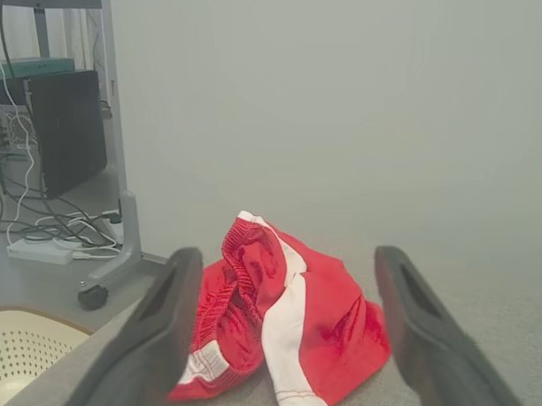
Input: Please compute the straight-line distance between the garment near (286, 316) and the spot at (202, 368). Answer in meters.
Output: roughly 0.072m
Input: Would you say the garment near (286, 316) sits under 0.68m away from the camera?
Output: yes
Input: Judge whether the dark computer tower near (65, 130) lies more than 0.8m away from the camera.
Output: yes
